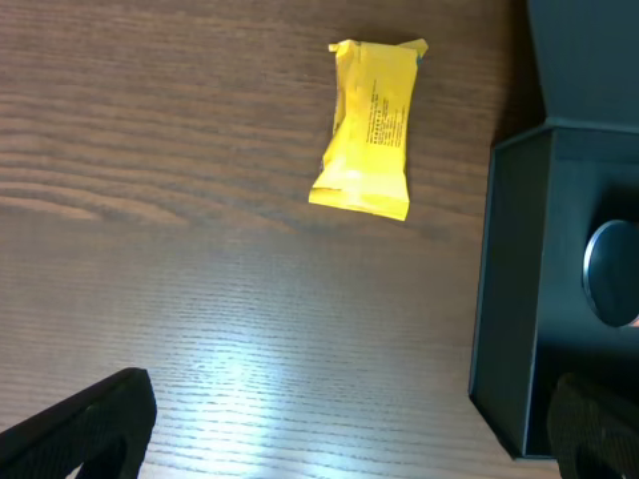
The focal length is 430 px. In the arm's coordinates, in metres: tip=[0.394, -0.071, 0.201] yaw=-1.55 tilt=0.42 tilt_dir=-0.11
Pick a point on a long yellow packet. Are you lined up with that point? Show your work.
Long yellow packet: at (360, 185)
Where the gripper would land: (330, 276)
Offset right in the picture: about 0.018 m
Offset up in the picture: about 0.062 m
Picture right, in the arm's axes = (cos(yaw), sin(yaw)) = (cos(-1.55), sin(-1.55)) = (0.021, -1.000)
Picture up, in the arm's axes = (-sin(yaw), cos(yaw)) = (1.000, 0.021)
Move = offset right * picture right + offset up * picture up = 0.018 * (0.021, -1.000) + 0.062 * (1.000, 0.021) = (0.062, -0.017) m
Goal = tip + move = (0.394, -0.071) + (0.062, -0.017) = (0.456, -0.088) m
Distance to move = sqrt(0.062^2 + (-0.017)^2) = 0.064 m
Lined up (within 0.02 m)? 0.064 >= 0.02, so no
